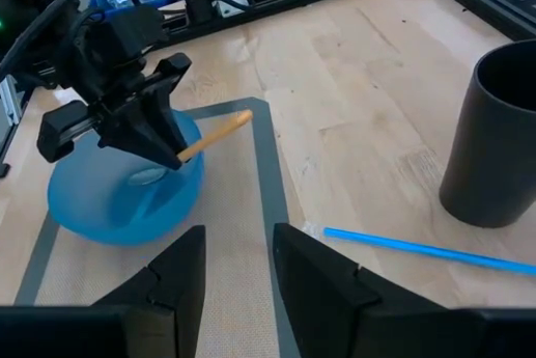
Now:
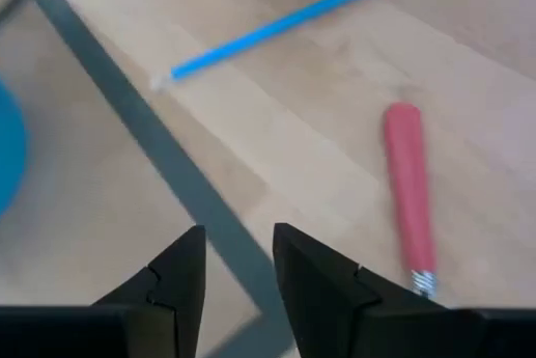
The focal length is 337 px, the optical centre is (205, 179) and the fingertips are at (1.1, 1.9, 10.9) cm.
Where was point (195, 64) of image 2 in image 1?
[346, 236]
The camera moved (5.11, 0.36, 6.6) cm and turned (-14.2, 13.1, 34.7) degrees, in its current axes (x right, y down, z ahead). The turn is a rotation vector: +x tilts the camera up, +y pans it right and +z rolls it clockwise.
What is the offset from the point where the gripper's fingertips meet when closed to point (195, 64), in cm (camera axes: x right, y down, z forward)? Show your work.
Same point in image 1: (346, 236)
Lens distortion: small
Without the rotation = (346, 236) rotated by (14.2, -13.1, -34.7) degrees = (250, 92)
Parallax in x = 250 - 195 = 55 px
Pixels from centre = 250 - 205 = 45 px
Depth = (focal length * move right - pixels from centre * move ahead) / parallax = (337 * 5.11 - 45 * 6.6) / 55 = (1722.07 - 297) / 55 = 1425.07 / 55 = 25.9 cm
Right of the camera = (x - centre x) * depth / focal length = (195 - 205) * 25.9 / 337 = -0.8 cm
Down from the camera = (y - centre y) * depth / focal length = (64 - 179) * 25.9 / 337 = -8.8 cm
Offset = (right, down, depth) - fingertips = (-0.8, -8.8, 25.9) - (1.1, 1.9, 10.9) = (-1.9, -10.7, 15.0) cm
Would the fingertips close on that exact spot? no
